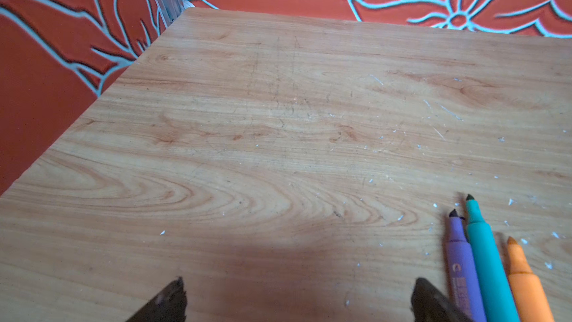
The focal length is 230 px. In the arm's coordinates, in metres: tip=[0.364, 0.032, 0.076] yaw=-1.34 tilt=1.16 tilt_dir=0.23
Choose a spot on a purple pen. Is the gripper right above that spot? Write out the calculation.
Purple pen: at (462, 268)
Where the gripper would land: (294, 317)
Offset right in the image ≈ 0.110 m
Offset up in the image ≈ 0.022 m
Image right, in the arm's axes = (cos(yaw), sin(yaw)) = (cos(-1.34), sin(-1.34)) = (0.229, -0.973)
Image up, in the arm's axes = (-sin(yaw), cos(yaw)) = (0.973, 0.229)
Move = offset right × image right + offset up × image up = 0.110 × (0.229, -0.973) + 0.022 × (0.973, 0.229) = (0.047, -0.102) m
Goal = tip + move = (0.364, 0.032) + (0.047, -0.102) = (0.411, -0.070) m
Distance to move = √(0.047² + (-0.102)²) = 0.112 m
Lined up (within 0.02 m)? 0.112 ≥ 0.02, so no
